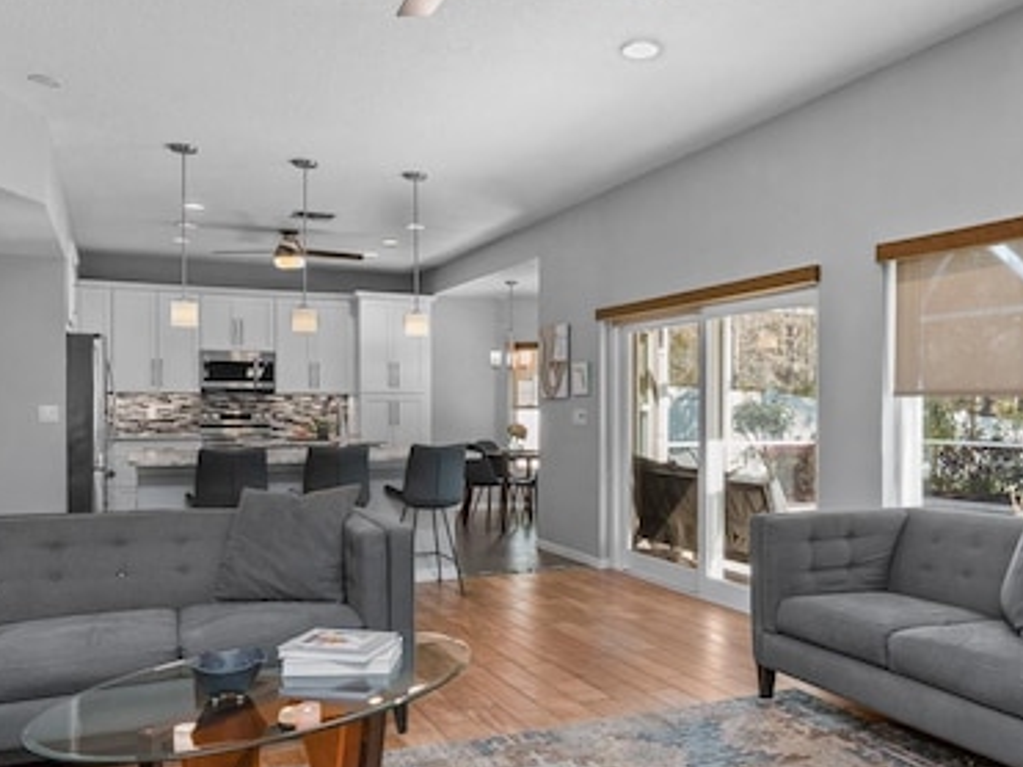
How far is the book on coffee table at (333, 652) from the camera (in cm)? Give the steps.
Opposite edges: (277, 652), (403, 652)
Physical span ≈ 33.7 cm
Span in pixels = 403 - 277 = 126 px
Focal length ≈ 940 px
Distance from the camera = focal length × physical span / span in pixels = 940 × 33.7 / 126 = 251.4 cm
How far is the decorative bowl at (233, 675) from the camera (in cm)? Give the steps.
Opposite edges: (193, 667), (265, 662)
Physical span ≈ 18.3 cm
Span in pixels = √((265 - 193)² + (667 - 662)²) = 72 px
Distance from the camera = focal length × physical span / span in pixels = 940 × 18.3 / 72 = 238.9 cm
